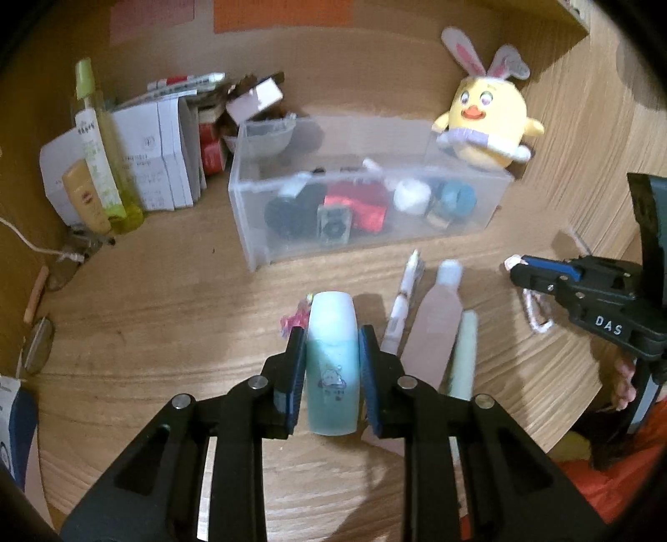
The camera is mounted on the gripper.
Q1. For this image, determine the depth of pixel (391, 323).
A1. roughly 0.161 metres

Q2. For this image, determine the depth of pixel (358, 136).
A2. roughly 0.292 metres

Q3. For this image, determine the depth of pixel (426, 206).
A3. roughly 0.204 metres

